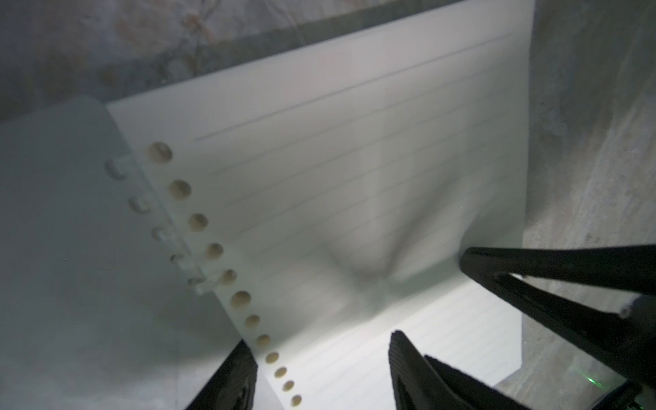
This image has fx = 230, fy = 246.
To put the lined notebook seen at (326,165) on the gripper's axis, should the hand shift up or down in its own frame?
up

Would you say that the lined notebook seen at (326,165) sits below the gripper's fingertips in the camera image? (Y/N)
N

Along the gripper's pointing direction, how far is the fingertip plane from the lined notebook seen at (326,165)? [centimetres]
2.3

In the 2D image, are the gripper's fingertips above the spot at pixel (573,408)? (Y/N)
Y

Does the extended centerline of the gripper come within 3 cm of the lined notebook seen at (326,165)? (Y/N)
N

